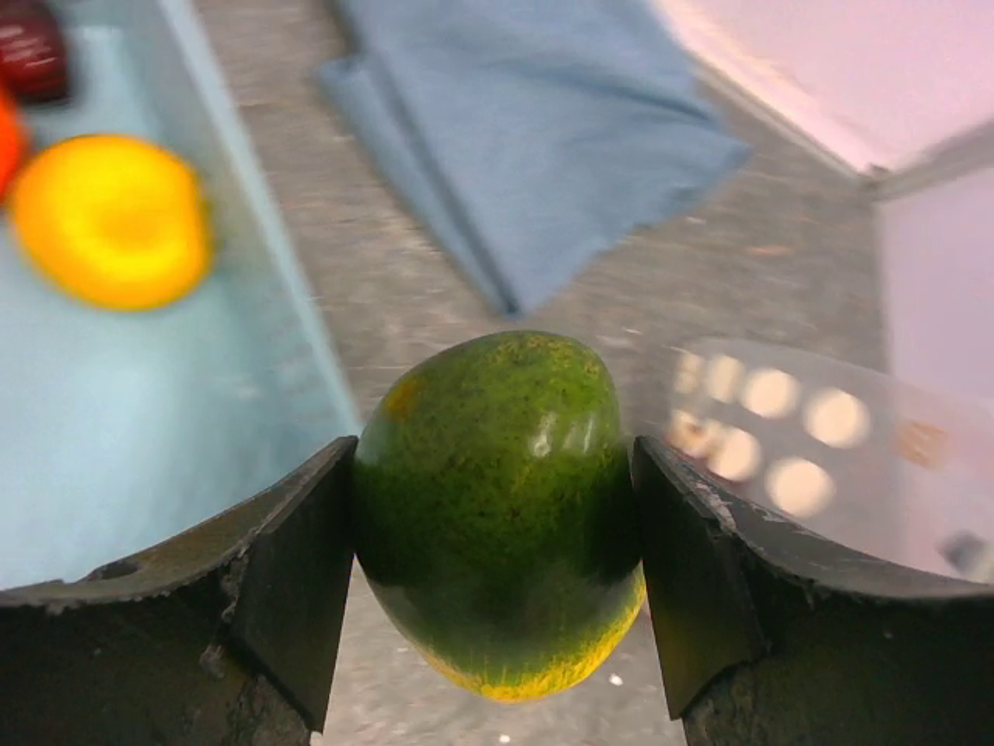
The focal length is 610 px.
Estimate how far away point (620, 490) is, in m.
0.123
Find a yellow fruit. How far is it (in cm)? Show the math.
Pixel: (109, 218)
Opposite edges: (103, 136), (116, 309)
Size in pixels = √((116 − 103)² + (309 − 136)²) = 173 px
True size ≈ 7.2 cm
Distance from the camera = focal length × true size ÷ size in pixels = 610 × 7.2 ÷ 173 = 25.4 cm
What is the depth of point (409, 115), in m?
0.378
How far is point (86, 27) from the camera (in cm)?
29.5
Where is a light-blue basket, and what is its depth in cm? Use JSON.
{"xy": [146, 420], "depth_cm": 28.8}
